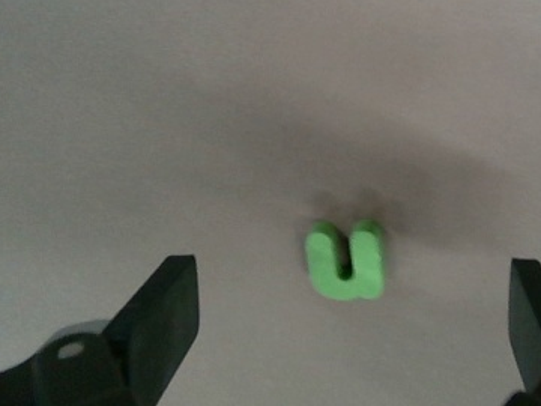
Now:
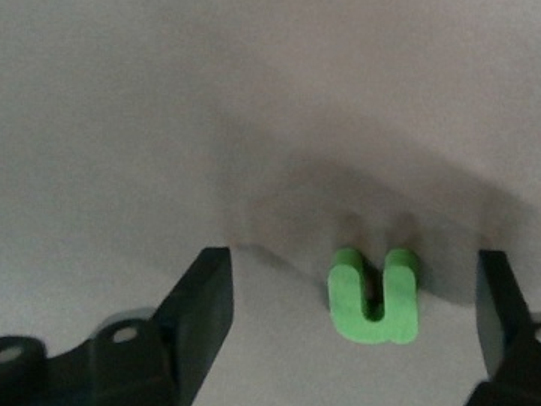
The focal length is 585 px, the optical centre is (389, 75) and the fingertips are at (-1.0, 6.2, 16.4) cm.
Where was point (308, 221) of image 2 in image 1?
[285, 195]
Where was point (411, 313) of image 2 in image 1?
[376, 273]
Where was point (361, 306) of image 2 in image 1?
[334, 268]
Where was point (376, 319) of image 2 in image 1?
[348, 279]
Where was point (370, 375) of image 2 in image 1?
[342, 325]
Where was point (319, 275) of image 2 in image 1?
[298, 240]
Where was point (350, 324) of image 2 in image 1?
[325, 283]
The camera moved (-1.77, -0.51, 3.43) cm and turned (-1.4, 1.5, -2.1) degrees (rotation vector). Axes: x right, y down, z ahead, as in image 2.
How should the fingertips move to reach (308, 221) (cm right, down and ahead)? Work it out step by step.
In image 1: (285, 195)
Lens distortion: small
Corrected for the turn = (285, 195) rotated by (1.4, -1.5, 2.1) degrees = (266, 177)
Disparity in y = 177 - 221 = -44 px
Pixels from centre = 177 - 75 = 102 px
Depth = (focal length * move down - pixels from centre * move ahead) / disparity = (585 * (-0.51) - 102 * 3.43) / (-44) = (-298.35 - 349.86) / (-44) = -648.21 / (-44) = 14.7 cm
Right of the camera = (x - centre x) * depth / focal length = (308 - 389) * 14.7 / 585 = -2.0 cm
Down from the camera = (y - centre y) * depth / focal length = (221 - 75) * 14.7 / 585 = 3.7 cm
Offset = (right, down, depth) - fingertips = (-2.0, 3.7, 14.7) - (-1.0, 6.2, 16.4) = (-1.0, -2.5, -1.7) cm
Is that point where the fingertips would close? no
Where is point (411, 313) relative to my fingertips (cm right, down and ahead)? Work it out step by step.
In image 1: (376, 273)
Lens distortion: small
Corrected for the turn = (376, 273) rotated by (1.4, -1.5, 2.1) degrees = (354, 257)
Disparity in x = 354 - 411 = -57 px
Pixels from centre = 354 - 389 = -35 px
Depth = (focal length * move right - pixels from centre * move ahead) / disparity = (585 * (-1.77) - (-35) * 3.43) / (-57) = (-1035.45 - (-120.05)) / (-57) = -915.4 / (-57) = 16.1 cm
Right of the camera = (x - centre x) * depth / focal length = (411 - 389) * 16.1 / 585 = 0.6 cm
Down from the camera = (y - centre y) * depth / focal length = (313 - 75) * 16.1 / 585 = 6.6 cm
Offset = (right, down, depth) - fingertips = (0.6, 6.6, 16.1) - (-1.0, 6.2, 16.4) = (1.6, 0.4, -0.3) cm
Is that point where the fingertips would close? yes
